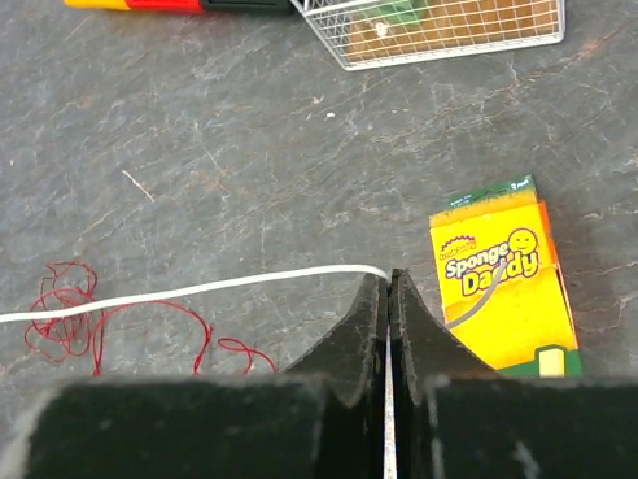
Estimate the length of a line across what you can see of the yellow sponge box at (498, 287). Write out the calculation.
True span ≈ 7.1 cm
Endpoints: (443, 301), (560, 273)
Apparent span = √((560 − 443)² + (301 − 273)²) = 120 px
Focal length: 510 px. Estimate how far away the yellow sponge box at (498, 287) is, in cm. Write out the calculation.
Distance from the camera = focal length × true span ÷ apparent span = 510 × 7.1 ÷ 120 = 30.2 cm
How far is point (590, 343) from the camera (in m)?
0.338
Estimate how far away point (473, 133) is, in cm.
41.5
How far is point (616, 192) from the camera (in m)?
0.361
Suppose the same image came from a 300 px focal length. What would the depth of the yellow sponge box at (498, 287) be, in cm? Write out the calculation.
Distance from the camera = focal length × true span ÷ apparent span = 300 × 7.1 ÷ 120 = 17.8 cm
